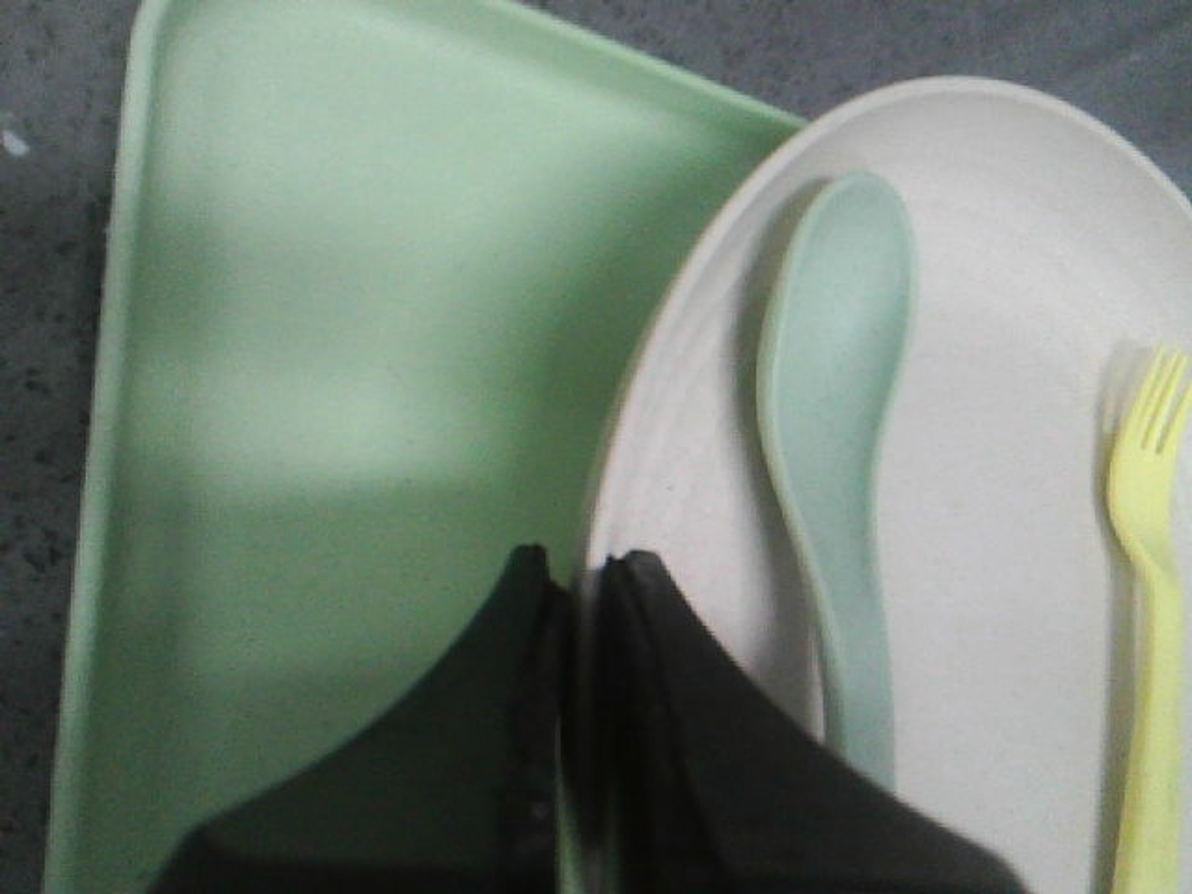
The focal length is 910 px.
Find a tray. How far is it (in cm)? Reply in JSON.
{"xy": [406, 222], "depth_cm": 17.0}
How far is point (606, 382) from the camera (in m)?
0.190
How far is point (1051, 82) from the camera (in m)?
0.340
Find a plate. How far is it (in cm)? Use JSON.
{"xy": [1053, 233], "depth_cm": 20.7}
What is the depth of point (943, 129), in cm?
17.7
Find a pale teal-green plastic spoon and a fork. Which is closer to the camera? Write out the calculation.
Pale teal-green plastic spoon: pixel (839, 315), depth ≈ 17.5 cm
Fork: pixel (1144, 457), depth ≈ 22.3 cm
Comparison: 17.5 < 22.3
Closer to the camera: pale teal-green plastic spoon
